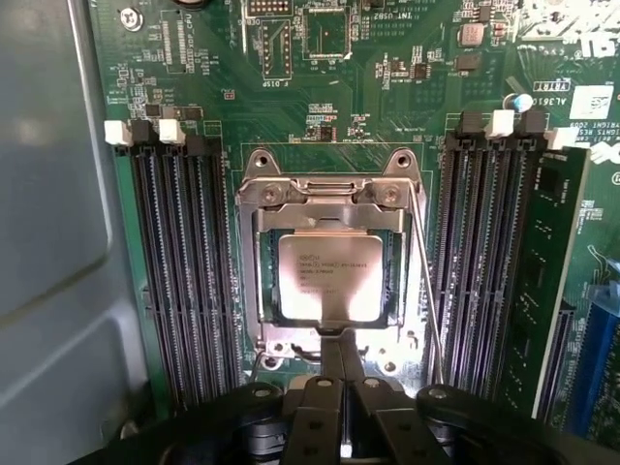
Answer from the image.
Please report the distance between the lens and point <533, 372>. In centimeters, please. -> 14.4 cm.
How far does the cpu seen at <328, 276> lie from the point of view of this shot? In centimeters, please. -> 16.0 cm.
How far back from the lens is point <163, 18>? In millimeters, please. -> 142 mm.
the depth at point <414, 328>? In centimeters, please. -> 17.0 cm.
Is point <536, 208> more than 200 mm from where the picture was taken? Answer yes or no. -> No.
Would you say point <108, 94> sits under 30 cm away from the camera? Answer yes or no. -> Yes.
